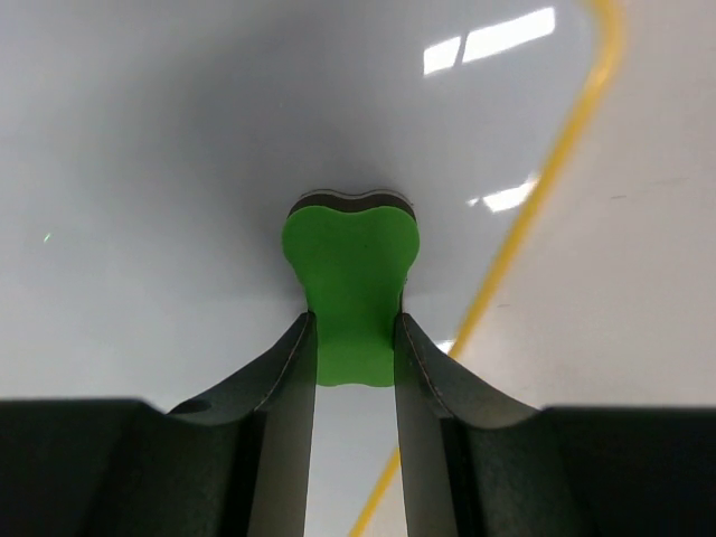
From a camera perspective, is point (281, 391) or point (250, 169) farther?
point (250, 169)

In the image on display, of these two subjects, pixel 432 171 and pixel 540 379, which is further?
pixel 540 379

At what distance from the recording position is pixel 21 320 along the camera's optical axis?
0.185 metres

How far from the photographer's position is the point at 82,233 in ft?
0.535

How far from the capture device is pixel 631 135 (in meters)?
0.136

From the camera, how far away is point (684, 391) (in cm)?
18.6

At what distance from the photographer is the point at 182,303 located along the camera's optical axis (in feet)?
0.581

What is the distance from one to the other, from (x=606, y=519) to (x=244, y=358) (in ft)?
0.572

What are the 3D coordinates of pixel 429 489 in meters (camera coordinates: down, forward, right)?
(0.037, 0.072, 0.012)

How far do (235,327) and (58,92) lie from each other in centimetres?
10.1

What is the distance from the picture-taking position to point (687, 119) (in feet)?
0.436

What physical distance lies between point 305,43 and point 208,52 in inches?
1.15

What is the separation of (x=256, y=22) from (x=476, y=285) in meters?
0.113

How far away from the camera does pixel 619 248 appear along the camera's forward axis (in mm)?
155

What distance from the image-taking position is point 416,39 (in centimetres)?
12.4

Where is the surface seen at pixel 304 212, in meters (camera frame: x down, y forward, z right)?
(-0.018, 0.135, -0.016)

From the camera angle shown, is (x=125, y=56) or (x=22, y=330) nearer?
(x=125, y=56)
